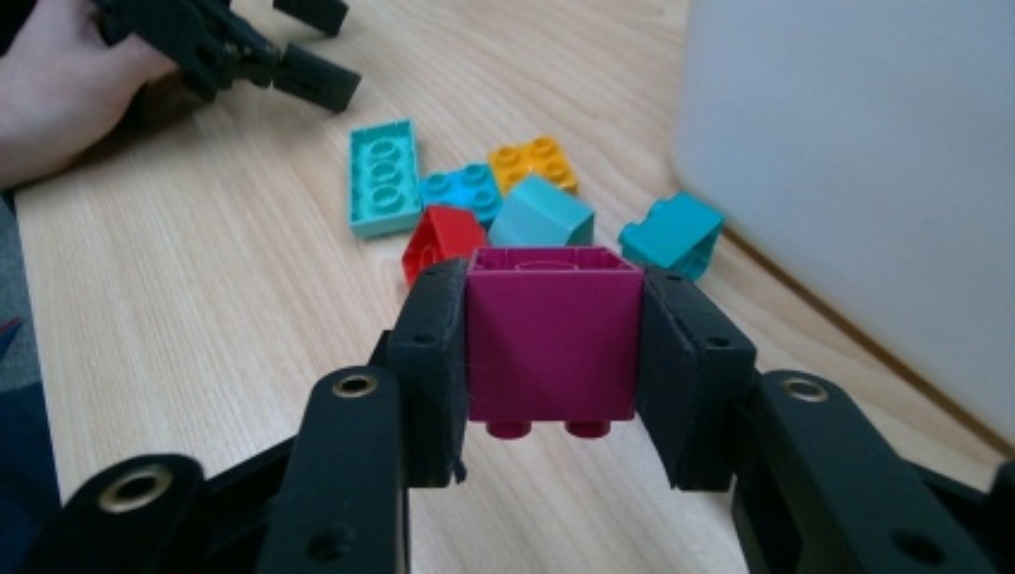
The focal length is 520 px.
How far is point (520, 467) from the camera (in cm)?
16.8
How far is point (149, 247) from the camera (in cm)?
24.4
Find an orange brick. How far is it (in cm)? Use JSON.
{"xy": [535, 163], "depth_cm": 22.0}
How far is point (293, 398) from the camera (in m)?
0.191
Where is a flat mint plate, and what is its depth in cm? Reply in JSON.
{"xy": [384, 175], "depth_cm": 24.4}
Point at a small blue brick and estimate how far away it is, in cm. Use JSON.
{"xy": [460, 187], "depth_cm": 21.7}
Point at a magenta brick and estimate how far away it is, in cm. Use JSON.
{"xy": [551, 343], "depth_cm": 9.5}
